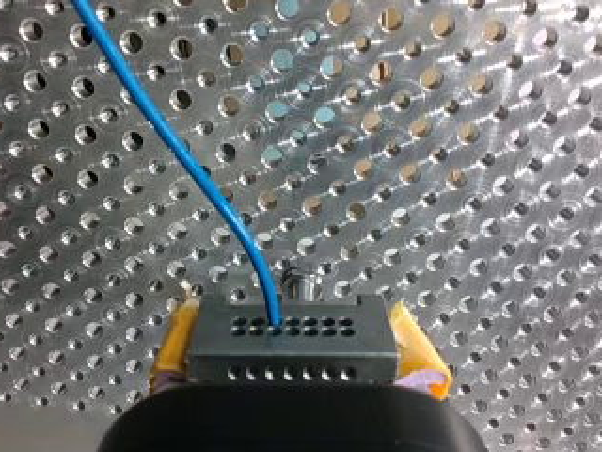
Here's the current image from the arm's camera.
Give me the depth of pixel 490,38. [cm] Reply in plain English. The camera sees pixel 490,38 at a depth of 22.5 centimeters.
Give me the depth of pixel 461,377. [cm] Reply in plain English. The camera sees pixel 461,377 at a depth of 29.0 centimeters.
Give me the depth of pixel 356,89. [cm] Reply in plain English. The camera sees pixel 356,89 at a depth of 23.3 centimeters.
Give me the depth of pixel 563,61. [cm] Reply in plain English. The camera sees pixel 563,61 at a depth of 22.8 centimeters.
